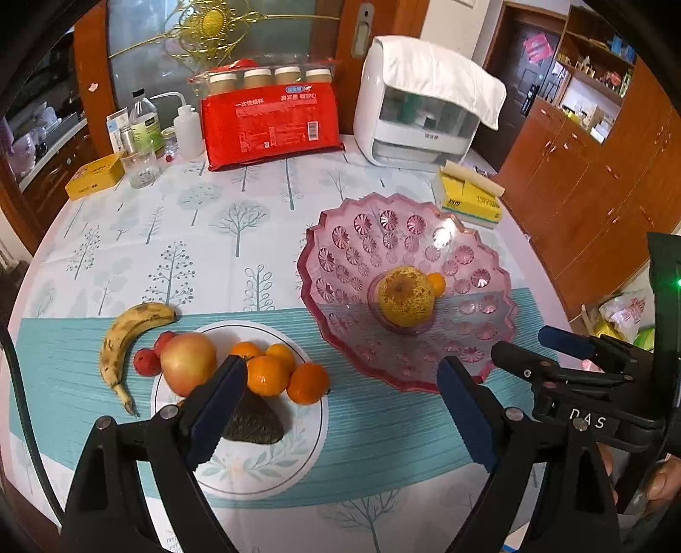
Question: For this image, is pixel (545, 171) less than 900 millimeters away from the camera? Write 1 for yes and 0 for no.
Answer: 0

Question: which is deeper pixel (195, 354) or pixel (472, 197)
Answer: Pixel (472, 197) is the farther one.

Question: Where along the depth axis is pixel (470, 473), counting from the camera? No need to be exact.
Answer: 223 millimeters from the camera.

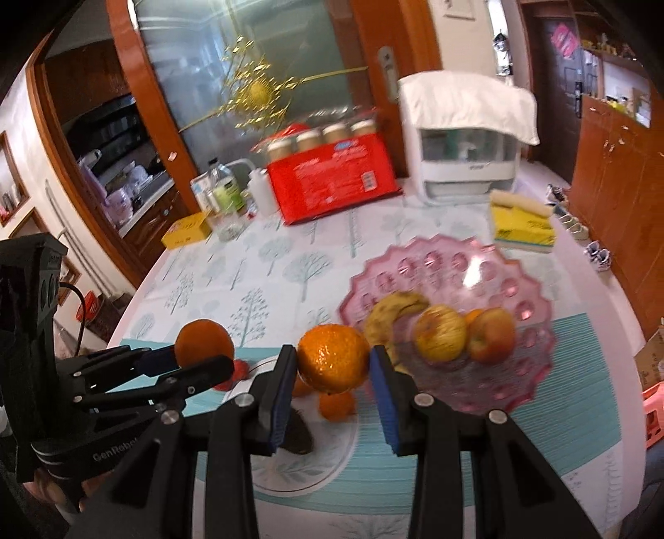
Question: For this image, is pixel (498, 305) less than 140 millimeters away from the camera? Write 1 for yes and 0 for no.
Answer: 0

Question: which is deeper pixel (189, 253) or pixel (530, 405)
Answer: Pixel (189, 253) is the farther one.

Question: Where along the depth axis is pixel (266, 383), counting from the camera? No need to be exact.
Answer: 90 millimeters from the camera.

